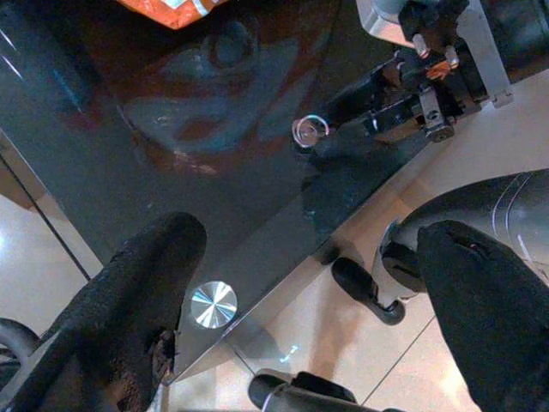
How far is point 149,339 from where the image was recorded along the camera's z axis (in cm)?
6.9

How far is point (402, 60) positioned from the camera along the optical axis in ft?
0.56

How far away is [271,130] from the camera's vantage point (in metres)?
0.28

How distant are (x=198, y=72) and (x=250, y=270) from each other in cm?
17.6

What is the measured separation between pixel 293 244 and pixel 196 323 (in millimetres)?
84

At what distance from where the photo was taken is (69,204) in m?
0.25

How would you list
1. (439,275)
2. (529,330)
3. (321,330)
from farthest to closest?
(321,330)
(439,275)
(529,330)

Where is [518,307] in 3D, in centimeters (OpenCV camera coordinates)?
(4.6, 1.8, 6.5)

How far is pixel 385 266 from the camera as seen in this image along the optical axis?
48.5cm

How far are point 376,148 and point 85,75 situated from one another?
24.9 cm

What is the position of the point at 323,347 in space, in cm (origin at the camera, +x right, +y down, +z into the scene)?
(10.3, 28.1, 72.0)

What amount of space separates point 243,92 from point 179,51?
0.226 ft

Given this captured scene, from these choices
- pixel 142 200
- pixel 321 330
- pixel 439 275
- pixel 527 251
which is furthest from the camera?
pixel 321 330

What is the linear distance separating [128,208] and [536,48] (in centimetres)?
25.6

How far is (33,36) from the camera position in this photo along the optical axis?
298mm

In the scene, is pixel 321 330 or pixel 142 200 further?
pixel 321 330

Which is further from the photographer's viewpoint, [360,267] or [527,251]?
[360,267]

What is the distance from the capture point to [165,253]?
77mm

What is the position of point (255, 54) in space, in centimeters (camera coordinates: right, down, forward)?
(-1.7, -13.9, 30.3)

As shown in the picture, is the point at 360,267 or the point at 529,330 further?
the point at 360,267

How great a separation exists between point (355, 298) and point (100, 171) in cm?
62.0

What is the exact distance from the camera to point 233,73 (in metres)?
0.30

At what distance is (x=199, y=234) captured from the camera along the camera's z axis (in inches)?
3.84
